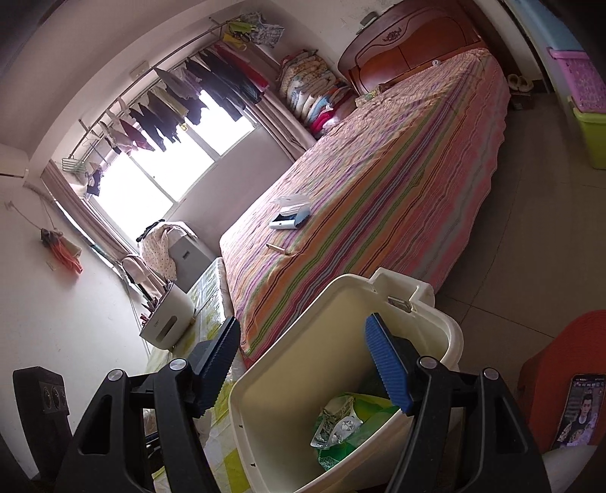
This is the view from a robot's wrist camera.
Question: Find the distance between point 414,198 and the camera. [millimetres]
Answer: 486 millimeters

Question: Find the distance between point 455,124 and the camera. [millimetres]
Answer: 514 millimeters

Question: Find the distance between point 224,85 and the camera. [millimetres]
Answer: 1922 millimeters

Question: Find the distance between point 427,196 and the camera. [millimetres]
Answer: 497 millimeters

